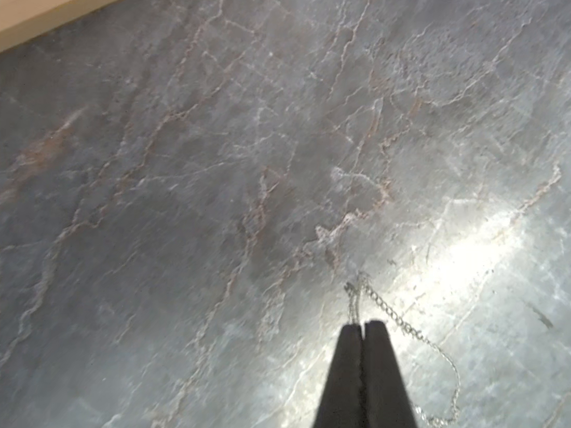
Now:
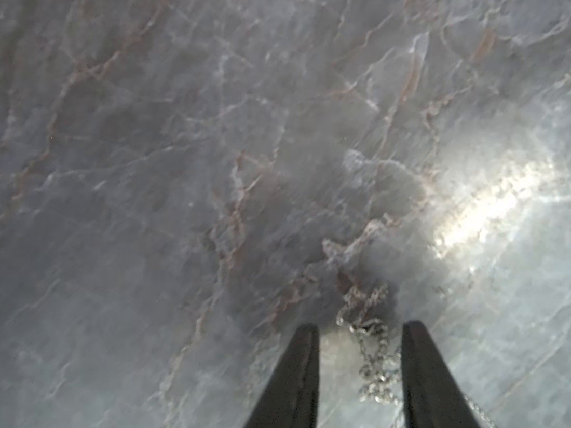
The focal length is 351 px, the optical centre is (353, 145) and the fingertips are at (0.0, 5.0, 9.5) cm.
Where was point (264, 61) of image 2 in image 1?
[285, 112]
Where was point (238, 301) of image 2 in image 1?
[257, 269]
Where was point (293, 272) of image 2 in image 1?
[295, 248]
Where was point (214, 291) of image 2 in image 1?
[241, 261]
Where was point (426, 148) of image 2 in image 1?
[382, 167]
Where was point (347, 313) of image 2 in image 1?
[331, 278]
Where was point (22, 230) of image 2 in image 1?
[117, 216]
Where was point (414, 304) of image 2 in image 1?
[376, 273]
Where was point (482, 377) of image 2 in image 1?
[424, 329]
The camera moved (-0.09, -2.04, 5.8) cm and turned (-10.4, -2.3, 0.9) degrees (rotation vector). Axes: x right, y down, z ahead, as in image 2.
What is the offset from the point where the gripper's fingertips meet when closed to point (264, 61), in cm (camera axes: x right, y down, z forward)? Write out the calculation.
Same point in image 1: (285, 112)
Lens distortion: small
Corrected for the turn = (285, 112) rotated by (10.4, 2.3, -0.9) degrees = (296, 47)
Disparity in x = 296 − 264 = 32 px
Pixels from centre = 296 − 353 = -57 px
Depth = (focal length × move right − pixels from centre × move ahead) ÷ disparity = (351 × (-0.09) − (-57) × 5.8) ÷ 32 = (-31.59 − (-330.6)) ÷ 32 = 299.01 ÷ 32 = 9.3 cm
Right of the camera = (x − centre x) × depth ÷ focal length = (264 − 353) × 9.3 ÷ 351 = -2.4 cm
Down from the camera = (y − centre y) × depth ÷ focal length = (61 − 145) × 9.3 ÷ 351 = -2.2 cm
Offset = (right, down, depth) − fingertips = (-2.4, -2.2, 9.3) − (0.0, 5.0, 9.5) = (-2.4, -7.2, -0.2) cm
Between the fingers? no
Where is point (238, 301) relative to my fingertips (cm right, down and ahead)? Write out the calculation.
Same point in image 1: (257, 269)
Lens distortion: small
Corrected for the turn = (257, 269) rotated by (10.4, 2.3, -0.9) degrees = (277, 201)
Disparity in y = 201 − 301 = -100 px
Pixels from centre = 201 − 145 = 56 px
Depth = (focal length × move down − pixels from centre × move ahead) ÷ disparity = (351 × (-2.04) − 56 × 5.8) ÷ (-100) = (-716.04 − 324.8) ÷ (-100) = -1040.84 ÷ (-100) = 10.4 cm
Right of the camera ≈ -3.4 cm
Down from the camera ≈ 4.4 cm
Offset = (right, down, depth) − fingertips = (-3.4, 4.4, 10.4) − (0.0, 5.0, 9.5) = (-3.4, -0.6, 0.9) cm
Between the fingers? maybe
